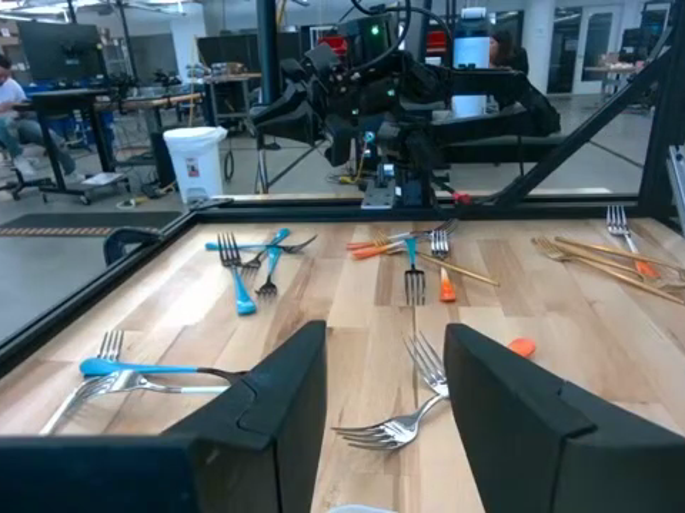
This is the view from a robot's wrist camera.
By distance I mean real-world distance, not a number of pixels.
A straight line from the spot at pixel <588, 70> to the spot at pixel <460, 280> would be 4473 millimeters long.
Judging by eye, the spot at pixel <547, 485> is 63 millimeters from the camera.
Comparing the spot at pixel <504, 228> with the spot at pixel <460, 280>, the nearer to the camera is the spot at pixel <460, 280>.
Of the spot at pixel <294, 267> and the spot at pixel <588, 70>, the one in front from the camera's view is the spot at pixel <294, 267>.
